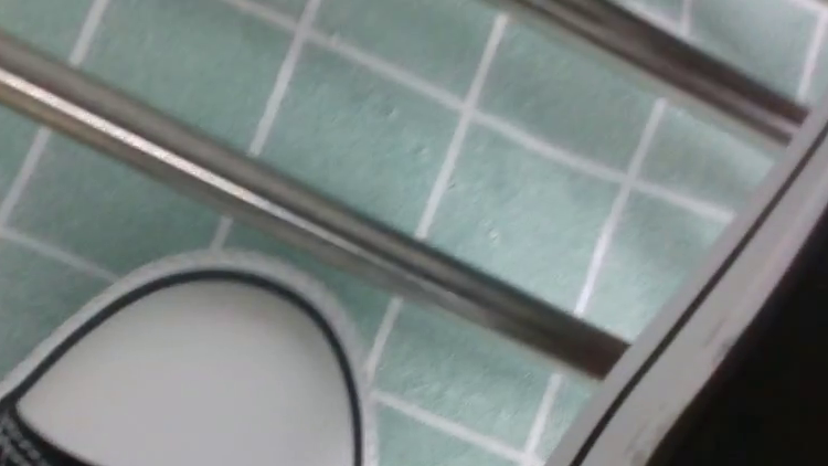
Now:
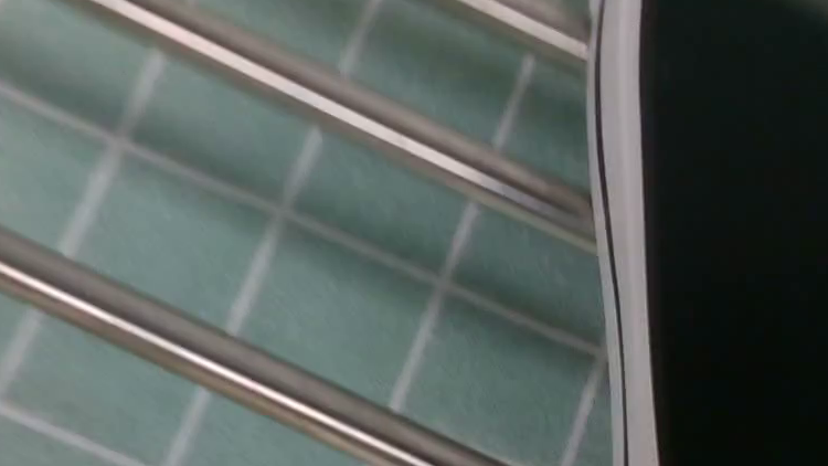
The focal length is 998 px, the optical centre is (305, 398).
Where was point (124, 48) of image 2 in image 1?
out of view
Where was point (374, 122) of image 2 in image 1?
out of view
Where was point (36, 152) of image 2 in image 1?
out of view
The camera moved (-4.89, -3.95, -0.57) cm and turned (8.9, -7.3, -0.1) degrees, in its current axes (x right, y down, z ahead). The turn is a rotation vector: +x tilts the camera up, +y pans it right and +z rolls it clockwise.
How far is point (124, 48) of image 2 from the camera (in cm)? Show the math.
Match in image 1: out of view, so can't triangulate
Estimated depth ~ 28.9 cm
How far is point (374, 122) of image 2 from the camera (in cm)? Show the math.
Match in image 1: out of view, so can't triangulate
Estimated depth ~ 28.9 cm
